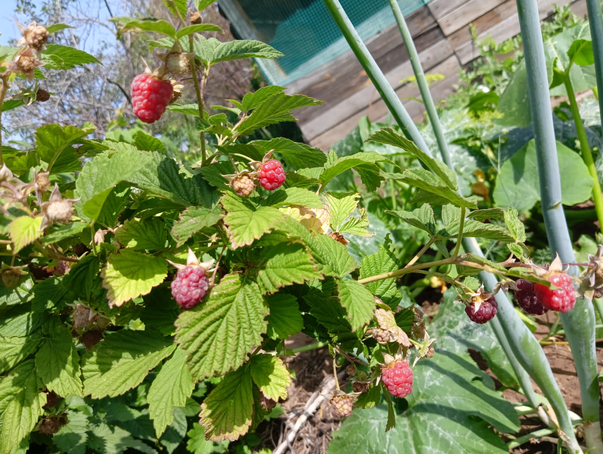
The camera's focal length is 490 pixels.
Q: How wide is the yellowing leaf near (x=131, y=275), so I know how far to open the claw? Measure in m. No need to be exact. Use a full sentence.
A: The real-world width of the yellowing leaf near (x=131, y=275) is close to 0.03 metres.
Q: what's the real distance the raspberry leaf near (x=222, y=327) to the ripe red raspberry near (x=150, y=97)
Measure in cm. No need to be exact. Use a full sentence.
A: The distance of the raspberry leaf near (x=222, y=327) from the ripe red raspberry near (x=150, y=97) is about 11 centimetres.
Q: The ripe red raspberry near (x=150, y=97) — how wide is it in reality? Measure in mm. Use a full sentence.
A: The ripe red raspberry near (x=150, y=97) is approximately 17 millimetres in width.
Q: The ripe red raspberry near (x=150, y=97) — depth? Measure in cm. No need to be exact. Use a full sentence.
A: The ripe red raspberry near (x=150, y=97) has a depth from the camera of 22 centimetres.
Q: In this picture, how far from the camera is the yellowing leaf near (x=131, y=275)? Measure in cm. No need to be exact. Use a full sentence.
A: The estimated depth of the yellowing leaf near (x=131, y=275) from the camera is 22 centimetres.
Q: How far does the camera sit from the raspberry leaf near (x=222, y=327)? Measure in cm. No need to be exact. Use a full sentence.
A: The raspberry leaf near (x=222, y=327) appears at a camera distance of 22 centimetres.
